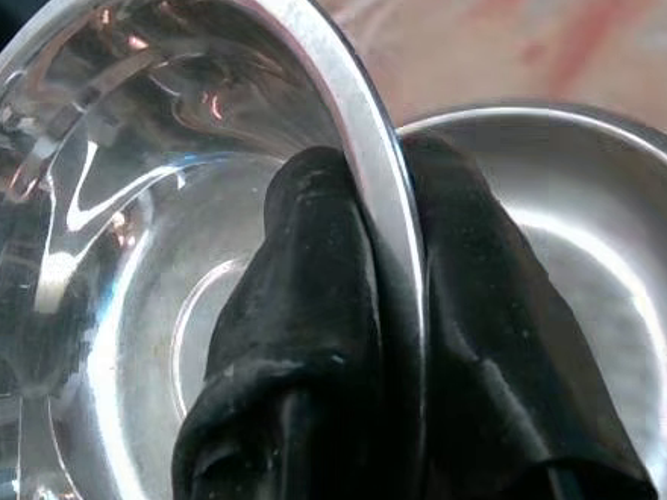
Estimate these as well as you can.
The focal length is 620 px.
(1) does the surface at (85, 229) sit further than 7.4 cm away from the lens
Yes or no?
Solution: yes
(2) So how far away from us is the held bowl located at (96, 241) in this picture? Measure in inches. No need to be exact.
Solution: 6 in
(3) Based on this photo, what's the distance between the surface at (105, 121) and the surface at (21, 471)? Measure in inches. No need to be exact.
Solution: 4 in
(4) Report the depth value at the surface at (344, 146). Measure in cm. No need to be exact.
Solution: 7 cm
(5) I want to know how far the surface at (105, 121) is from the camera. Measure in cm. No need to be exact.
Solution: 15 cm
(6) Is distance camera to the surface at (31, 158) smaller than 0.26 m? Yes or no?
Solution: yes
